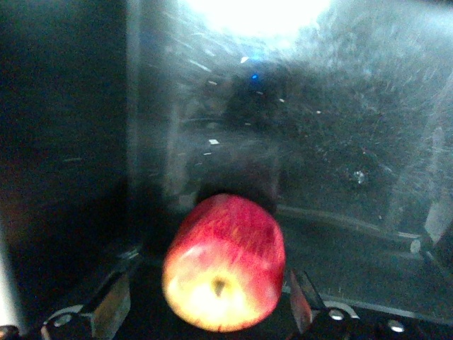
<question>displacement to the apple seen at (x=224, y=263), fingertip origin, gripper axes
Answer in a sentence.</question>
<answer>In the end effector's own frame, reaching the apple seen at (x=224, y=263) takes a move of 0.8 centimetres right, 1.9 centimetres up and 2.6 centimetres back.</answer>
